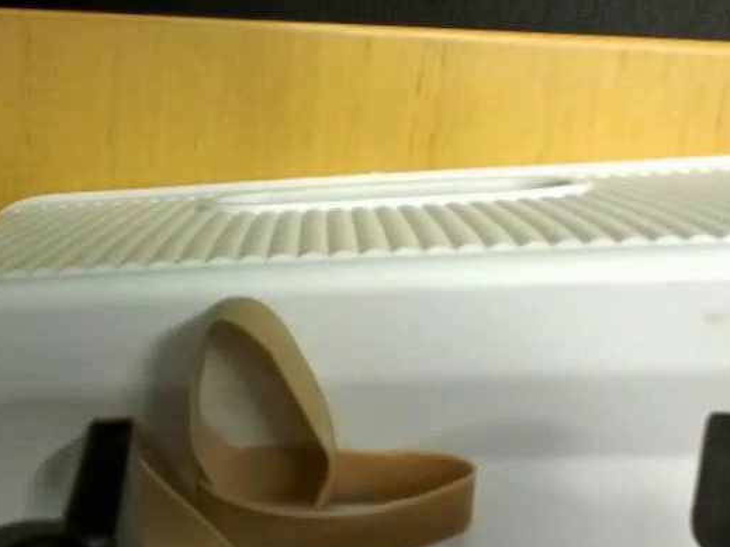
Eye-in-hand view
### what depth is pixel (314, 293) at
That's 199 mm.

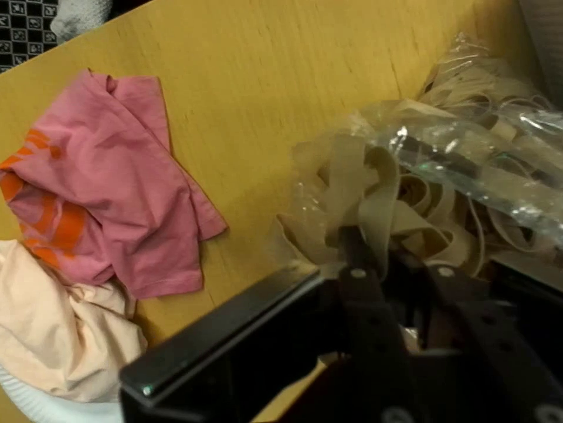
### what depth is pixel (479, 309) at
That's 96 mm.

